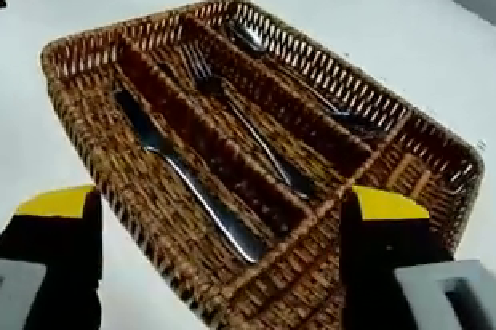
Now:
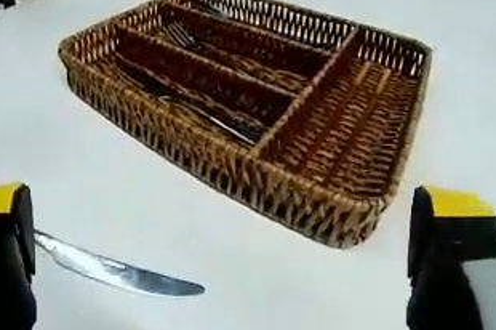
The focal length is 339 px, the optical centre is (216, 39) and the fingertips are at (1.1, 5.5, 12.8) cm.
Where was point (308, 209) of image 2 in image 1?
out of view
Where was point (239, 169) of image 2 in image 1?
[204, 298]
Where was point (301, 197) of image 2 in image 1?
out of view
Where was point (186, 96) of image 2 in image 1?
[178, 154]
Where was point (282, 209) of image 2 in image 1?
out of view
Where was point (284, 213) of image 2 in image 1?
out of view
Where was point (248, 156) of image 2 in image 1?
[218, 297]
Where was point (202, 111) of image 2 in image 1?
[190, 183]
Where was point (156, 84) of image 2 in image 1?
[147, 126]
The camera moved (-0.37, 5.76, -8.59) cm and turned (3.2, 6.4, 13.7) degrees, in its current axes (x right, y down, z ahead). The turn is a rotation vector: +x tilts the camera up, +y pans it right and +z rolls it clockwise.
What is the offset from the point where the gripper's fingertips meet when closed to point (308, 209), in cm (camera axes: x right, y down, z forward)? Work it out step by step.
Same point in image 1: out of view, so can't triangulate
Estimated depth ≈ 19.4 cm
Right of the camera ≈ 5.9 cm
Down from the camera ≈ 11.0 cm
Offset = (right, down, depth) − fingertips = (5.9, 11.0, 19.4) − (1.1, 5.5, 12.8) = (4.8, 5.5, 6.6) cm
Would closing now pinch that exact spot? no
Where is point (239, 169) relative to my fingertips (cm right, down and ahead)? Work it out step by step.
Same point in image 1: (204, 298)
Lens distortion: too large to triangulate
Estimated depth ≈ 22.1 cm
Right of the camera ≈ 1.5 cm
Down from the camera ≈ 9.0 cm
Offset = (right, down, depth) − fingertips = (1.5, 9.0, 22.1) − (1.1, 5.5, 12.8) = (0.4, 3.5, 9.3) cm
Would closing now pinch that exact spot? no
